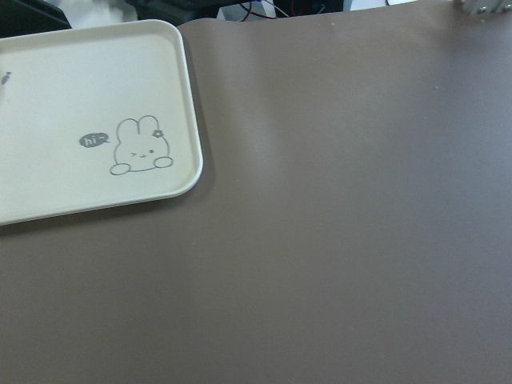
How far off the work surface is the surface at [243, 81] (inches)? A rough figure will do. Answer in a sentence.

The surface at [243, 81] is 0 inches above the work surface.

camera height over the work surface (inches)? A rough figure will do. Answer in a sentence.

The lens's height over the work surface is 13 inches.

